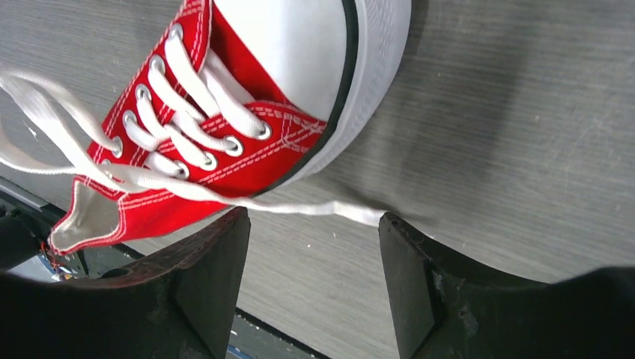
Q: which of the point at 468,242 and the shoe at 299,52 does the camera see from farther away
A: The point at 468,242
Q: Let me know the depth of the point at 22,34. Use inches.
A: About 9.9 inches
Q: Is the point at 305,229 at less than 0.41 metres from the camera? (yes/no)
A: Yes
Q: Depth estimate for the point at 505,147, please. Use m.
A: About 0.132 metres
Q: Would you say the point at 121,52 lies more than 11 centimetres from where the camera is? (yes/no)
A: Yes
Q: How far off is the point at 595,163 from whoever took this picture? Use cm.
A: About 12.0 centimetres
